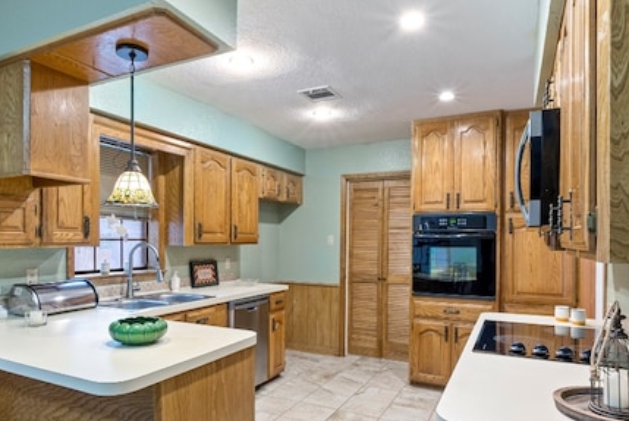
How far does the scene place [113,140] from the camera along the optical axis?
3.00 meters

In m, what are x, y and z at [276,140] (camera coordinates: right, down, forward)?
(-0.43, -0.76, 4.71)

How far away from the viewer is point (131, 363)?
1457mm

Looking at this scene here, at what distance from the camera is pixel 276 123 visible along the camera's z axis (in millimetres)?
4214

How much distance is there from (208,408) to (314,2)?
1860 millimetres

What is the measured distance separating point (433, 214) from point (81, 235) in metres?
2.86

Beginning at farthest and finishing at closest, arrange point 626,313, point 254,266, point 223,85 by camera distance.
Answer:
1. point 254,266
2. point 223,85
3. point 626,313

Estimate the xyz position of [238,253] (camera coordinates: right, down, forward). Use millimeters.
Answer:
(-829, 463, 4575)

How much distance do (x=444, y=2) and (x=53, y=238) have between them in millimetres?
2463

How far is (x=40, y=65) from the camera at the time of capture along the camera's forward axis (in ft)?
6.63

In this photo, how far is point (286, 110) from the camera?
378cm

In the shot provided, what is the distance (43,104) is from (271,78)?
1.46 meters

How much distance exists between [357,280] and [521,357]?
11.2 feet

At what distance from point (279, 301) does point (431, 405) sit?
5.24 ft

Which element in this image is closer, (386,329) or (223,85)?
(223,85)

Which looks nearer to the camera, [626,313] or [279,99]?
[626,313]

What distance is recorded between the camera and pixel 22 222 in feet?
7.58

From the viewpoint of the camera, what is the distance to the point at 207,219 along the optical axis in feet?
12.1

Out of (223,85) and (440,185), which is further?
(440,185)

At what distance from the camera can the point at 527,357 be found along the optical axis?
1702 millimetres

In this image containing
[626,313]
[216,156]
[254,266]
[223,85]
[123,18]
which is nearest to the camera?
[123,18]

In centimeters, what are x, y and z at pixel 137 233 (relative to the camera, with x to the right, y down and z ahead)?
(-146, 20, 344)

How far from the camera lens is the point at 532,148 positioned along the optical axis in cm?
144
